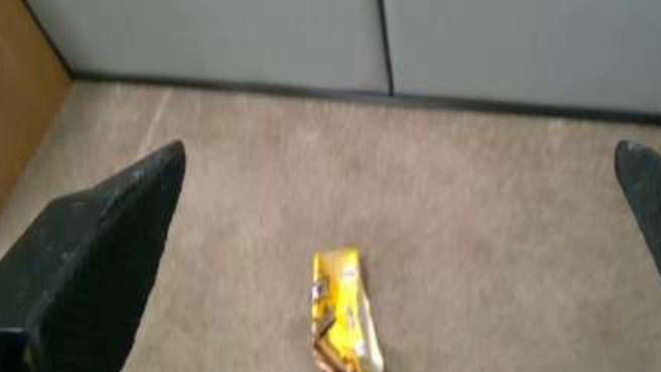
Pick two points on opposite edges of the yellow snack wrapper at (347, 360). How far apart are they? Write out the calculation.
True size ≈ 6.8 cm
Edges: (318, 367), (379, 353)
Size in pixels = sqrt((379 - 318)^2 + (367 - 353)^2) = 63 px
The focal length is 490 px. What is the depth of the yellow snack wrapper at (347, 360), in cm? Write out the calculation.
Distance from the camera = focal length * true size / size in pixels = 490 * 6.8 / 63 = 52.9 cm
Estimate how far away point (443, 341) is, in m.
0.534
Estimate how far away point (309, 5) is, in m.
0.626
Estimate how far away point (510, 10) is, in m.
0.554
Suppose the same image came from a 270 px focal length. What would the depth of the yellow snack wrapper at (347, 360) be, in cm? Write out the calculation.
Distance from the camera = focal length * true size / size in pixels = 270 * 6.8 / 63 = 29.1 cm
